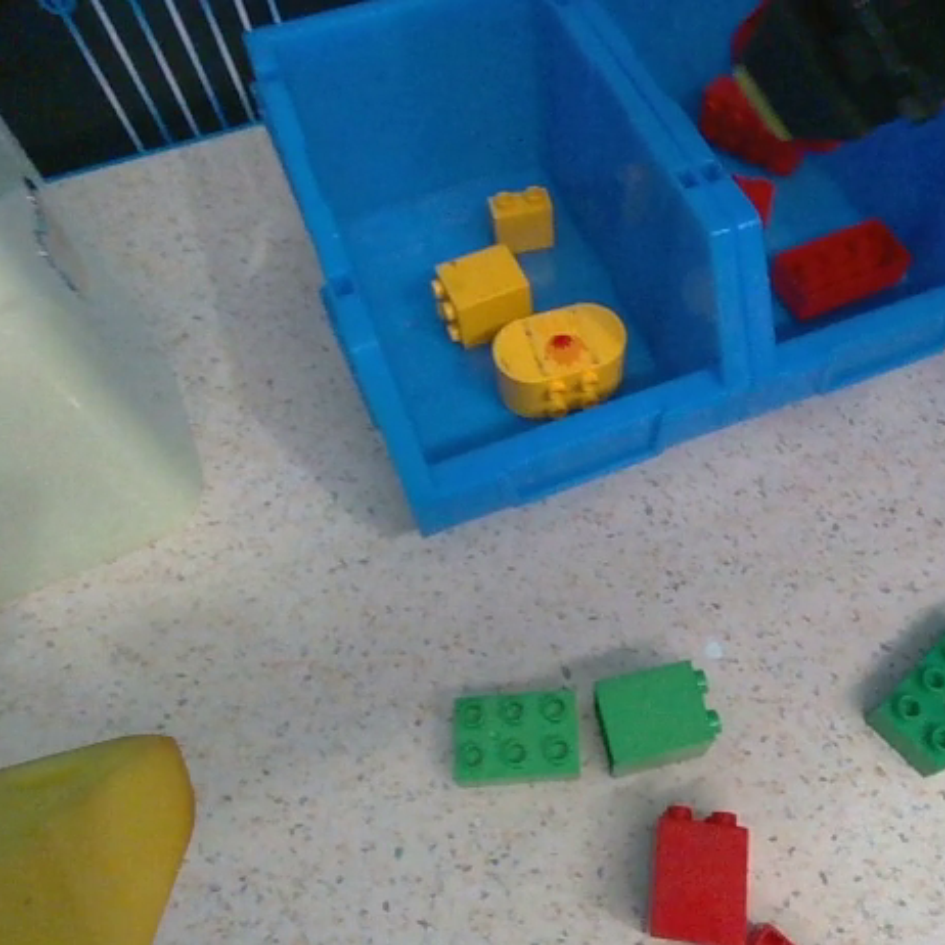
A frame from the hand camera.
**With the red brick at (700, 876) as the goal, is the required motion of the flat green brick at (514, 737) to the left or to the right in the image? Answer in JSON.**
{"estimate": "right"}

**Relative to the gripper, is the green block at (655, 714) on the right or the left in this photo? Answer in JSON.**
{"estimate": "right"}

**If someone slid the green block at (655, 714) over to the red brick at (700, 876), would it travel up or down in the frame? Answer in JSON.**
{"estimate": "down"}

